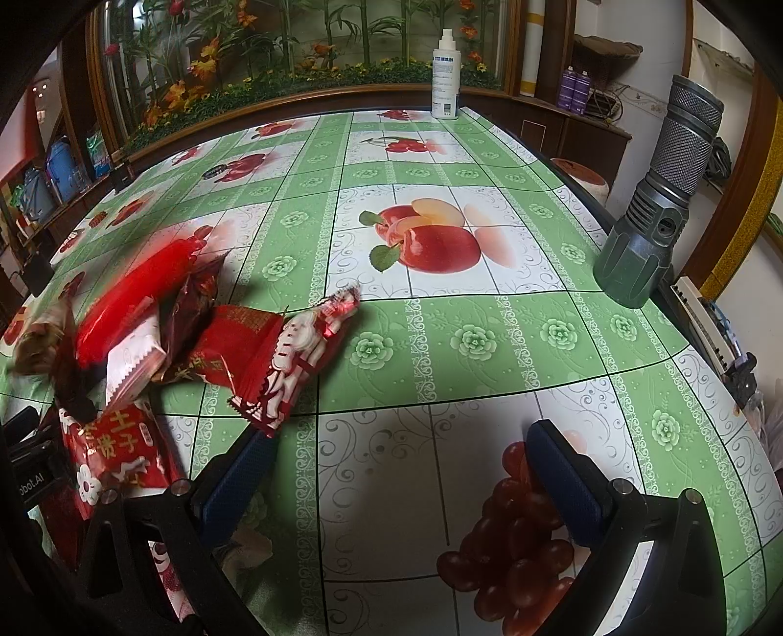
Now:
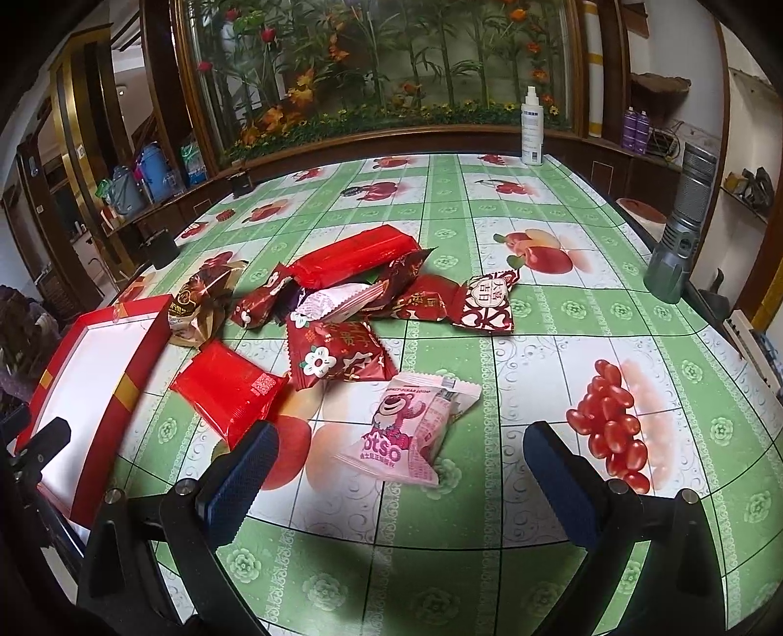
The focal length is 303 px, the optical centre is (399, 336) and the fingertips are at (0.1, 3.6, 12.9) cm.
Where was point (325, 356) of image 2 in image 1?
[89, 478]
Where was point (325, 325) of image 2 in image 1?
[83, 431]
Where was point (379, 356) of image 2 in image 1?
[156, 458]
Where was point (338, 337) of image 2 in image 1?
[96, 447]
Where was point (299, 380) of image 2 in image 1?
[80, 504]
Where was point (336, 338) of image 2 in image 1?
[95, 449]
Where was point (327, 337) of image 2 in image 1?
[87, 449]
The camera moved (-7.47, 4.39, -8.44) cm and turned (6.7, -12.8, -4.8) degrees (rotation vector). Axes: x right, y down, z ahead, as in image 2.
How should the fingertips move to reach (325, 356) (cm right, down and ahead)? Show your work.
Same point in image 1: (89, 478)
Lens distortion: too large to triangulate
Depth: about 16.7 cm
Right of the camera = (x - centre x) * depth / focal length = (325 - 399) * 16.7 / 303 = -4.1 cm
Down from the camera = (y - centre y) * depth / focal length = (356 - 336) * 16.7 / 303 = 1.1 cm
Offset = (right, down, depth) - fingertips = (-4.1, 1.1, 16.7) - (0.1, 3.6, 12.9) = (-4.2, -2.5, 3.8) cm
Is that point where the fingertips would close? no
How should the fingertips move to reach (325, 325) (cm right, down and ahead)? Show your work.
Same point in image 1: (83, 431)
Lens distortion: too large to triangulate
Depth: about 17.9 cm
Right of the camera = (x - centre x) * depth / focal length = (325 - 399) * 17.9 / 303 = -4.4 cm
Down from the camera = (y - centre y) * depth / focal length = (325 - 336) * 17.9 / 303 = -0.6 cm
Offset = (right, down, depth) - fingertips = (-4.4, -0.6, 17.9) - (0.1, 3.6, 12.9) = (-4.5, -4.2, 5.0) cm
Is that point where the fingertips would close? no
